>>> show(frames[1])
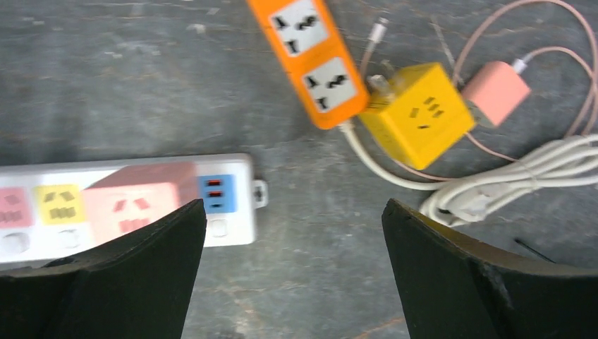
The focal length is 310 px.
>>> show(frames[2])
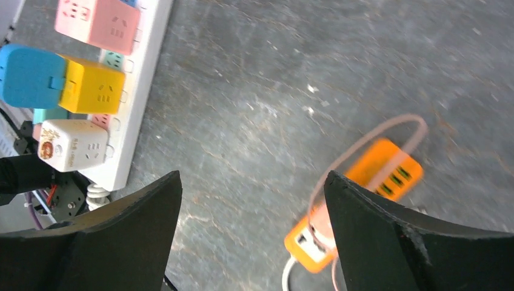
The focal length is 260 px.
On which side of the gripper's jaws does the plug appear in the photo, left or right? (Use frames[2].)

Left

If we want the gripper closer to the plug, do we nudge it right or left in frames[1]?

Right

